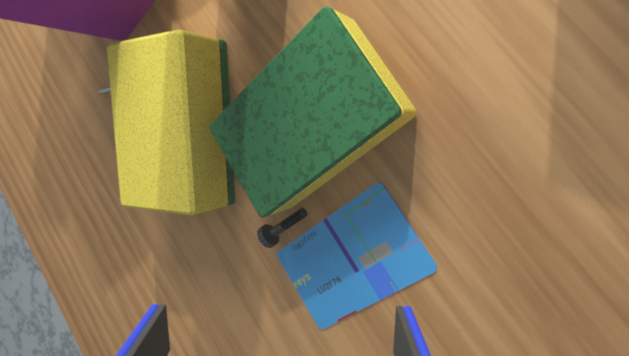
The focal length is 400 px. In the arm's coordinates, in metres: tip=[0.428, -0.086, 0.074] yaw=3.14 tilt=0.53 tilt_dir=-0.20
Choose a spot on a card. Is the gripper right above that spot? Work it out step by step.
Card: at (355, 257)
Spot straight below the gripper: (390, 242)
Gap right in the picture ≈ -0.021 m
Gap up in the picture ≈ -0.012 m
Picture right, in the arm's axes = (cos(yaw), sin(yaw)) = (cos(3.14), sin(3.14)) = (-1.000, 0.002)
Picture up, in the arm's axes = (-sin(yaw), cos(yaw)) = (-0.002, -1.000)
Move = gap right × picture right + gap up × picture up = -0.021 × (-1.000, 0.002) + (-0.012) × (-0.002, -1.000) = (0.021, 0.012) m
New position = tip + move = (0.428, -0.086) + (0.021, 0.012) = (0.449, -0.074) m
Length of the move = √(0.021² + 0.012²) = 0.024 m
Lined up (within 0.02 m)? 0.024 ≥ 0.02, so no
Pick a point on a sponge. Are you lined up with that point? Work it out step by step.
Sponge: at (310, 113)
Spot straight below the gripper: (390, 242)
Gap right in the picture ≈ -0.033 m
Gap up in the picture ≈ 0.067 m
Picture right, in the arm's axes = (cos(yaw), sin(yaw)) = (cos(3.14), sin(3.14)) = (-1.000, 0.002)
Picture up, in the arm's axes = (-sin(yaw), cos(yaw)) = (-0.002, -1.000)
Move = gap right × picture right + gap up × picture up = -0.033 × (-1.000, 0.002) + 0.067 × (-0.002, -1.000) = (0.033, -0.067) m
New position = tip + move = (0.428, -0.086) + (0.033, -0.067) = (0.461, -0.153) m
Length of the move = √(0.033² + (-0.067)²) = 0.075 m
Lined up (within 0.02 m)? 0.075 ≥ 0.02, so no
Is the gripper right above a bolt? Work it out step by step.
Bolt: at (273, 233)
Spot straight below the gripper: (390, 242)
Gap right in the picture ≈ -0.071 m
Gap up in the picture ≈ -0.004 m
Picture right, in the arm's axes = (cos(yaw), sin(yaw)) = (cos(3.14), sin(3.14)) = (-1.000, 0.002)
Picture up, in the arm's axes = (-sin(yaw), cos(yaw)) = (-0.002, -1.000)
Move = gap right × picture right + gap up × picture up = -0.071 × (-1.000, 0.002) + (-0.004) × (-0.002, -1.000) = (0.071, 0.004) m
New position = tip + move = (0.428, -0.086) + (0.071, 0.004) = (0.499, -0.082) m
Length of the move = √(0.071² + 0.004²) = 0.071 m
Lined up (within 0.02 m)? 0.071 ≥ 0.02, so no
